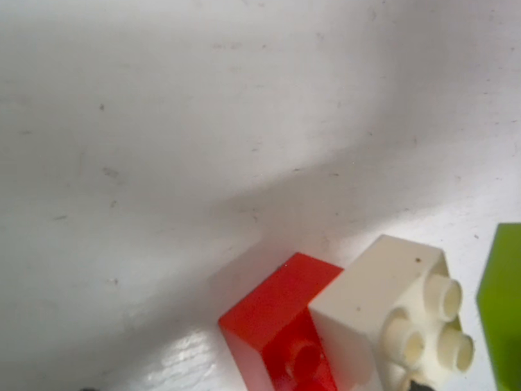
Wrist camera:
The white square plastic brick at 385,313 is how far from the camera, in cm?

9.2 centimetres

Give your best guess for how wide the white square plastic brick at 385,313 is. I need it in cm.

3.7 centimetres

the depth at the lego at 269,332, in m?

0.100 metres

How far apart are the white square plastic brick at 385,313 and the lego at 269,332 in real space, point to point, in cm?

2.6 centimetres

